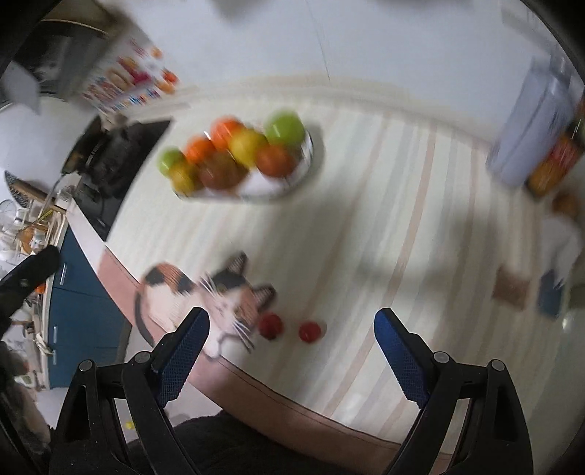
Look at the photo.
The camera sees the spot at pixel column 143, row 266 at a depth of 38.1 centimeters.
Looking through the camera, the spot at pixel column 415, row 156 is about 28.5 centimeters away.
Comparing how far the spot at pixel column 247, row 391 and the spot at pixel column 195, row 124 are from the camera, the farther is the spot at pixel column 195, row 124.
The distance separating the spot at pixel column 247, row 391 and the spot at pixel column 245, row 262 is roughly 18.4 centimeters.
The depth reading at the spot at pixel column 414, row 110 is 28.8 centimeters.
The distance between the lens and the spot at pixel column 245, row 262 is 31.6 centimeters.
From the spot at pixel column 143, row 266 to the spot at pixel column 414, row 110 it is 57.7 centimeters.
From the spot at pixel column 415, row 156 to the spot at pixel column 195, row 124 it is 49.0 centimeters.
